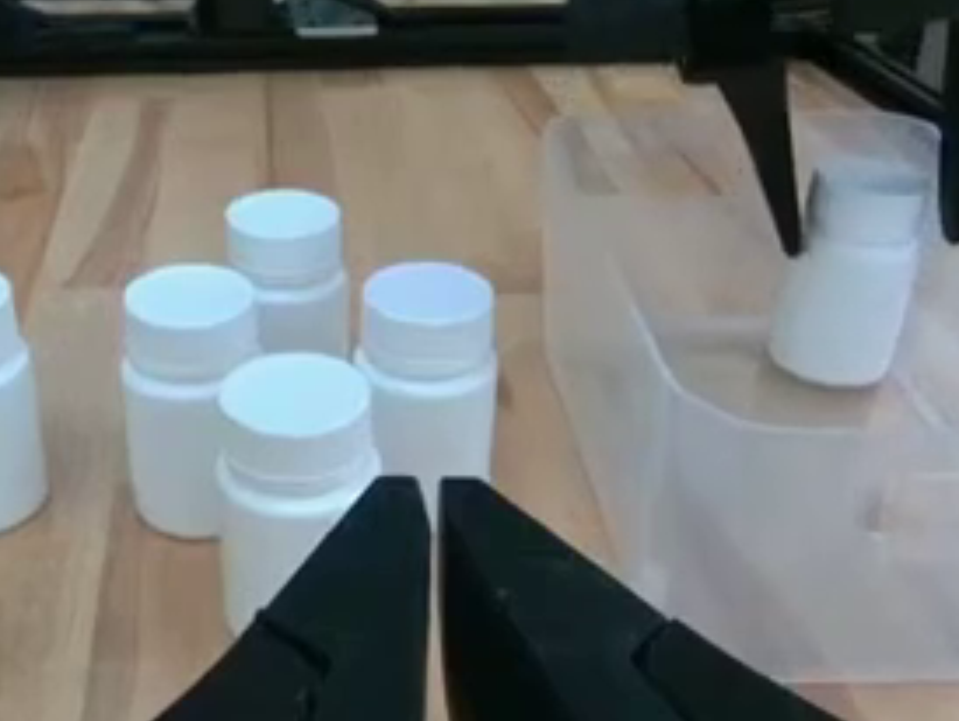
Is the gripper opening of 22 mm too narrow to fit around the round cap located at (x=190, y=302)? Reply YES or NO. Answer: YES
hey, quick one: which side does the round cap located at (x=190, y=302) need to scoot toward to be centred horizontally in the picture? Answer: Right
